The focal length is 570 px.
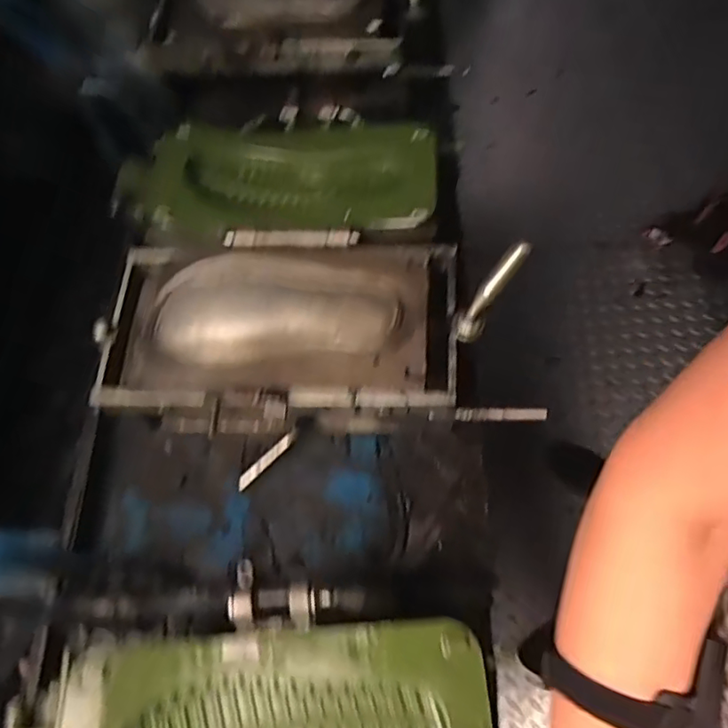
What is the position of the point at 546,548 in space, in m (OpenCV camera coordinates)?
(0.427, 0.431, 1.313)

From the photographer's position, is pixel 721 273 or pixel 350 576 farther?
pixel 721 273

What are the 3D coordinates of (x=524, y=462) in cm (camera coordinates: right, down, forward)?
(39.0, 23.9, 137.2)

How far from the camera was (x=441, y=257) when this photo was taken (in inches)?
26.18

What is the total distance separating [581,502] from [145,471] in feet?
3.280

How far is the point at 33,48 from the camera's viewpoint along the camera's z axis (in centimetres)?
148.1

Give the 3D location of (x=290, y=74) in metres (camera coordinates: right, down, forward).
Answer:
(-0.113, -0.451, 0.902)

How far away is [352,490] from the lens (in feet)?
2.333

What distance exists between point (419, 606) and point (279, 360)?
31.3cm

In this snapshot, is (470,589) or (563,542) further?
(563,542)

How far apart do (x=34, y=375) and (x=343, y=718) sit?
128.2cm

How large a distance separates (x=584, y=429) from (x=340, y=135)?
38.43 inches

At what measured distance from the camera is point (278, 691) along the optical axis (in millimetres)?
500

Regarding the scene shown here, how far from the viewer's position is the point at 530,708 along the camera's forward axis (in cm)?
114.8

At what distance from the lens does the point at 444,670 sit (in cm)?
47.2

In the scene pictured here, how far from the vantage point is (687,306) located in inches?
60.36

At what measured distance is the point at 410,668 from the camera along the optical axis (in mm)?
477

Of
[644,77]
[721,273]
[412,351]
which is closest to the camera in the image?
[412,351]

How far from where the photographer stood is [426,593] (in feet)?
2.088

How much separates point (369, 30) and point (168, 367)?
596 millimetres

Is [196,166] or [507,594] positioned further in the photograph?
[507,594]

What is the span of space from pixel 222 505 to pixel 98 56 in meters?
1.380

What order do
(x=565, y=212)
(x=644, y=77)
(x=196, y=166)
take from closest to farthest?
(x=196, y=166) → (x=565, y=212) → (x=644, y=77)
